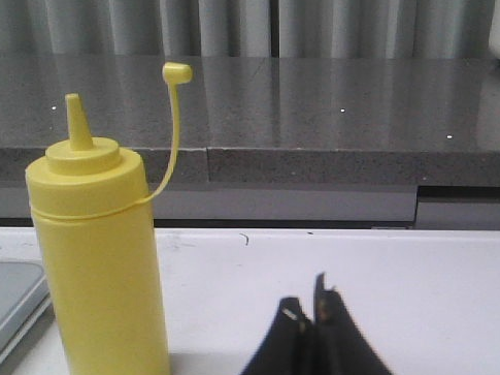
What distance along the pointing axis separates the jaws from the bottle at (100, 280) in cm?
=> around 14.9 cm
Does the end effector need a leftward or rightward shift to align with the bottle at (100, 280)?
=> left
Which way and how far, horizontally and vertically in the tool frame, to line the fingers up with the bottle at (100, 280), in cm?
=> 11.6 cm to the left, then 7.3 cm down
